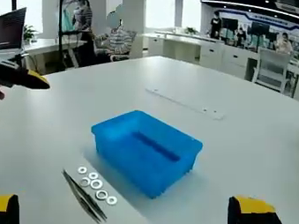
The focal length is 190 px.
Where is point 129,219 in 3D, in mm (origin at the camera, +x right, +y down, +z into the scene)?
(-24, 146, 223)

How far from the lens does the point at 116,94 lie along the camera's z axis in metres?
0.622

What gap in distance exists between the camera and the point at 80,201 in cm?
23.6

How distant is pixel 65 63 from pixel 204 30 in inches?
195.26

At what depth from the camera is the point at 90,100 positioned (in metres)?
0.560

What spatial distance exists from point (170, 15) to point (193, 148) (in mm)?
5948

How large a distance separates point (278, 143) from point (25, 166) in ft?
1.952

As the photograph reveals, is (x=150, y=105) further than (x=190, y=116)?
Yes

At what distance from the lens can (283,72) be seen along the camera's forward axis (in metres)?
1.960

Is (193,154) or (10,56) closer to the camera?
(193,154)

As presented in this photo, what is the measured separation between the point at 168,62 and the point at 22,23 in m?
0.901

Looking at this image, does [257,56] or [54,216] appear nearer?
[54,216]

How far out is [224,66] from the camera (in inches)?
99.90

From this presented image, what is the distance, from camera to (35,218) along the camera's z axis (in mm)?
192

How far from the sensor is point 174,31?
5365mm

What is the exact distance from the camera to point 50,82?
2.306 feet

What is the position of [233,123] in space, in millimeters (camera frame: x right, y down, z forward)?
(238, 32, 491)

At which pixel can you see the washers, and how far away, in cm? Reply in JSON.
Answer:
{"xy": [95, 183], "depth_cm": 27.3}
